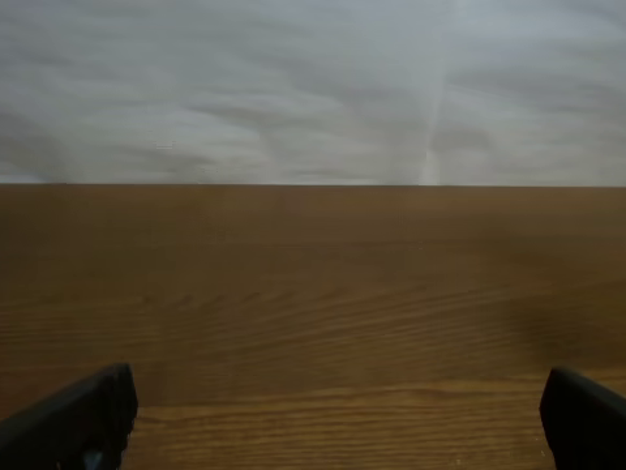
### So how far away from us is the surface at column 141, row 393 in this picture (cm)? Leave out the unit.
30.2

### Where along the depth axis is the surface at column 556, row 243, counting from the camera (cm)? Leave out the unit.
51.6

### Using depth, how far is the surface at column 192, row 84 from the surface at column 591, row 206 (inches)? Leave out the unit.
23.8

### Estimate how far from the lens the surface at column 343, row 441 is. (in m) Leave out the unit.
0.274

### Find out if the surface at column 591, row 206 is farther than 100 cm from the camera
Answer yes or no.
no

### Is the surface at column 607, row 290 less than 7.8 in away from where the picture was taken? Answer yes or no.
no

